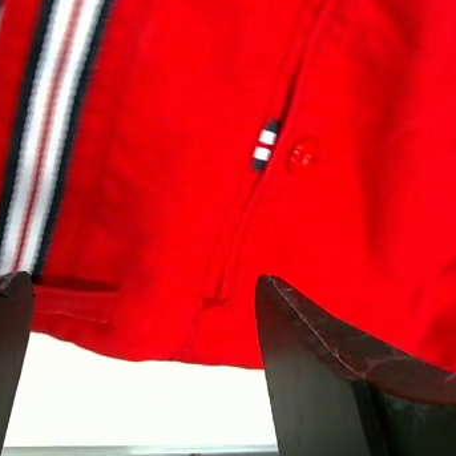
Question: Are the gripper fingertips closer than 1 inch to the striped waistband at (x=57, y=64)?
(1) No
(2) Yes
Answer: 1

